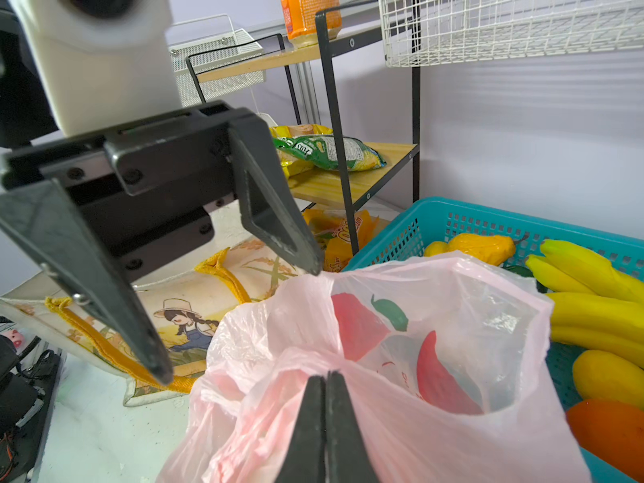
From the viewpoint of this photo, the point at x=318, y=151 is 14.4 inches away.
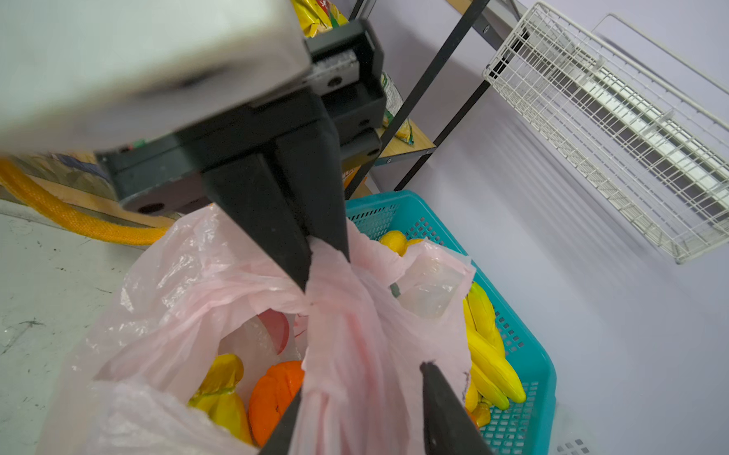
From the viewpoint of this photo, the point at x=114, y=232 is 10.3 inches away.
